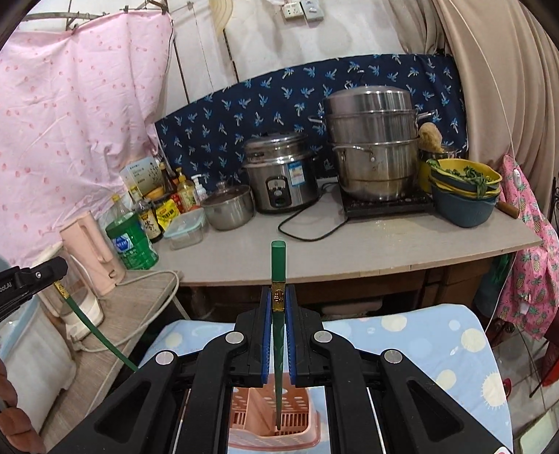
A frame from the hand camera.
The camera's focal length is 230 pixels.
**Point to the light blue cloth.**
x=424, y=343

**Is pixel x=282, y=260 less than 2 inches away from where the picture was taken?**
No.

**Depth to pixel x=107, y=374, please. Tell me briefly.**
The z-distance from the camera to pixel x=107, y=374 is 10.5 inches.

